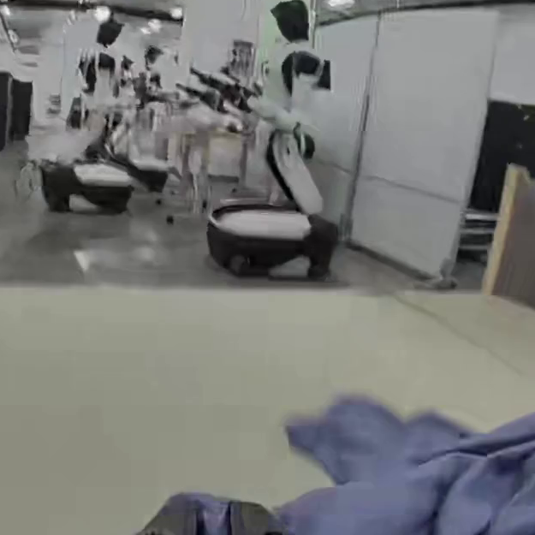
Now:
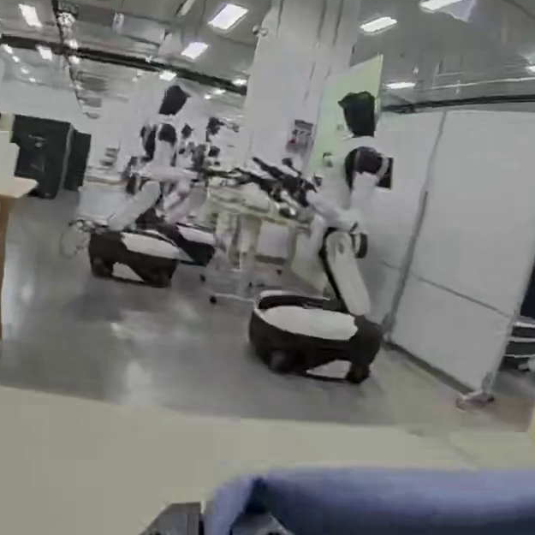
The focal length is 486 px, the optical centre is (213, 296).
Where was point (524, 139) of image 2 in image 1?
[459, 34]
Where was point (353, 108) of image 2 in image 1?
[286, 16]
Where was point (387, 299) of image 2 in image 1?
[340, 200]
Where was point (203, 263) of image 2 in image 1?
[157, 189]
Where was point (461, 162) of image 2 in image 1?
[400, 61]
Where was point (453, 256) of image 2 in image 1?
[400, 152]
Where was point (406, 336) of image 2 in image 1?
[363, 235]
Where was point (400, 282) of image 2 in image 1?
[351, 183]
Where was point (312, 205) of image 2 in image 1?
[254, 111]
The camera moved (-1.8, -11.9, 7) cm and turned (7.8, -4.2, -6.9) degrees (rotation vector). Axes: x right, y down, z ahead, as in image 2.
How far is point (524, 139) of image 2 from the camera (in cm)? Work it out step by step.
In image 1: (459, 34)
Lens distortion: too large to triangulate
Estimated depth ≈ 243.5 cm
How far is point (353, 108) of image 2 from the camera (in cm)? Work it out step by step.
In image 1: (286, 16)
Lens distortion: too large to triangulate
Estimated depth ≈ 238.4 cm
